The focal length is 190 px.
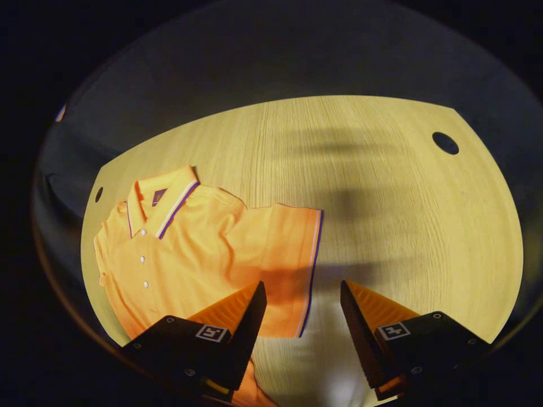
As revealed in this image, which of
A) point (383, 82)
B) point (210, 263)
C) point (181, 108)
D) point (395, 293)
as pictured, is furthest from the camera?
point (181, 108)

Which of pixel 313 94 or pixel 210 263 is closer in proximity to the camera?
pixel 210 263

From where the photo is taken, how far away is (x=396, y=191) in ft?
0.540

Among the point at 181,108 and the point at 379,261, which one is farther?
the point at 181,108

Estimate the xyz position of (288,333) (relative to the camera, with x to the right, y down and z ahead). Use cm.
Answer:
(1.0, 14.1, 13.3)

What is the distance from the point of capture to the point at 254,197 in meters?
0.205

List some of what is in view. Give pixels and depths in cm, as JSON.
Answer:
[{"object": "shirt", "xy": [185, 249], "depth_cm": 19.4}, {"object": "table", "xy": [388, 186], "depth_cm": 17.0}]

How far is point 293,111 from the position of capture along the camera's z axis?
0.261m

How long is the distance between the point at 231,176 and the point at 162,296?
202mm

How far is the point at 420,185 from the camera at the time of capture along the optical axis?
15.9 cm

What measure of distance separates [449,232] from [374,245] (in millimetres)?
98

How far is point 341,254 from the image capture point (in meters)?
0.155

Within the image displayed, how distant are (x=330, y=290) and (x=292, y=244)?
0.206ft

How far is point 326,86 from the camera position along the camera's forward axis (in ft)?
0.791

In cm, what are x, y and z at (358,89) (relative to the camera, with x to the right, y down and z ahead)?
(14.2, -23.5, 23.4)

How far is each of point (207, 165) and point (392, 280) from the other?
27.9 cm

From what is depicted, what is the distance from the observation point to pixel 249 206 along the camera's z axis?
0.202 m

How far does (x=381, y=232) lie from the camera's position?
0.152 meters
